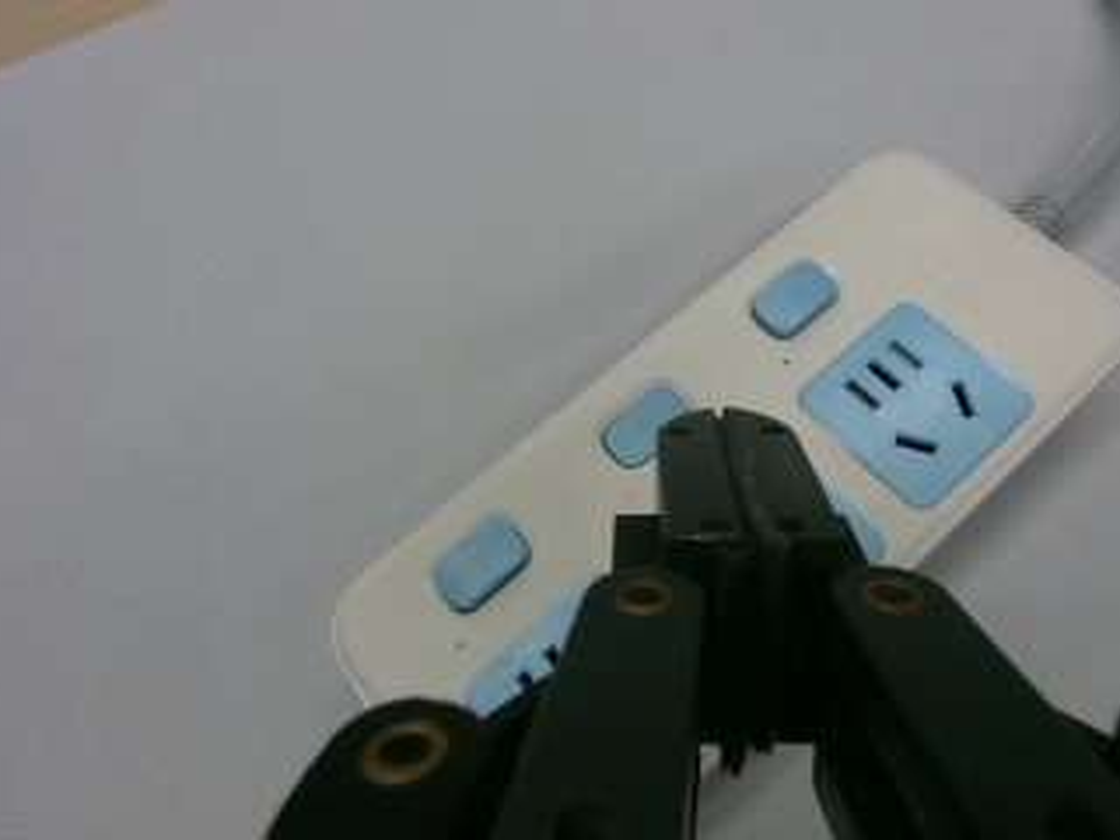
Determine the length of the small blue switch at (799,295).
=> 19 mm
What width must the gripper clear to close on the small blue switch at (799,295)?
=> 12 mm
